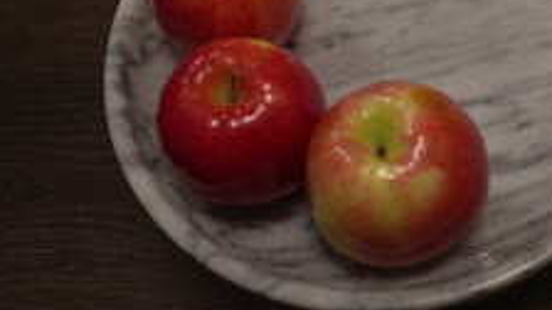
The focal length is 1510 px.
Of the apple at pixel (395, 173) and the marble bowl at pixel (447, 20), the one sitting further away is the marble bowl.
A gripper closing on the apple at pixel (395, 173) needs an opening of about 8 cm.
